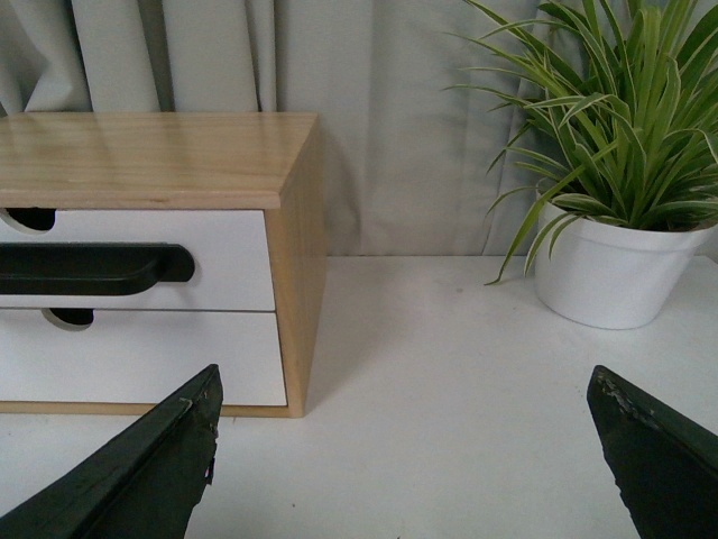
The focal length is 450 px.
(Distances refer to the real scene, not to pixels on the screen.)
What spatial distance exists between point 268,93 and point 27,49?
27.4 centimetres

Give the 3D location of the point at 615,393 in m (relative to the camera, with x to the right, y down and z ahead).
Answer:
(0.052, 0.024, 0.089)

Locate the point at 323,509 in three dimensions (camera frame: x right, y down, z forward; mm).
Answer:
(-26, 171, 325)

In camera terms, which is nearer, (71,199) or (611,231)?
(71,199)

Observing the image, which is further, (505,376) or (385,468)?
(505,376)

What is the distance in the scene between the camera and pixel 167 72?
1.738 ft

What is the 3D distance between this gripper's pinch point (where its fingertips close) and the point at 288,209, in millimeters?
231

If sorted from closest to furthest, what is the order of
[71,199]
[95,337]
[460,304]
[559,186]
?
[71,199], [95,337], [559,186], [460,304]

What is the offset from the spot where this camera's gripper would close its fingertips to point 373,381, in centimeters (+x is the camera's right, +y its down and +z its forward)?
(0.5, 8.2, 33.8)

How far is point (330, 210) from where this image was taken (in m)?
0.62

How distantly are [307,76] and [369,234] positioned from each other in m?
0.23

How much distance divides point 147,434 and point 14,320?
35.0 centimetres

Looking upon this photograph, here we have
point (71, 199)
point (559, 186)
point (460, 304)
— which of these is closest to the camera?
point (71, 199)

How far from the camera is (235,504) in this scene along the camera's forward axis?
12.89 inches

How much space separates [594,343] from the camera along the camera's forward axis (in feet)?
1.61

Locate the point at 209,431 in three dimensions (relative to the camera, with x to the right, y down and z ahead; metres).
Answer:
(-0.032, 0.033, 0.093)

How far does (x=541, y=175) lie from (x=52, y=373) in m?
0.57

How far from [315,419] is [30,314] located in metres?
0.24

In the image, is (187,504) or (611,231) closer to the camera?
(187,504)

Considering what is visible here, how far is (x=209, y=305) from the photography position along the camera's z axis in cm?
32.8

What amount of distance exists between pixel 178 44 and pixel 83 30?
101 millimetres

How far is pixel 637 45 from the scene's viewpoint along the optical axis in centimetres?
45.6

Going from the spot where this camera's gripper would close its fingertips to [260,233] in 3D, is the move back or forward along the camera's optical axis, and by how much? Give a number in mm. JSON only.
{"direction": "forward", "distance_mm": 195}

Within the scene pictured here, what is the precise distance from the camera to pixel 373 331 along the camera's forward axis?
50.9cm

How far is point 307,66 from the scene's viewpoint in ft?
1.67

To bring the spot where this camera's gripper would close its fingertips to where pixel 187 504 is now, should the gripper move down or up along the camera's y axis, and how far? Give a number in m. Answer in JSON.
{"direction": "down", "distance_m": 0.022}

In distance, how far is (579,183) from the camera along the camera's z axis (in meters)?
0.49
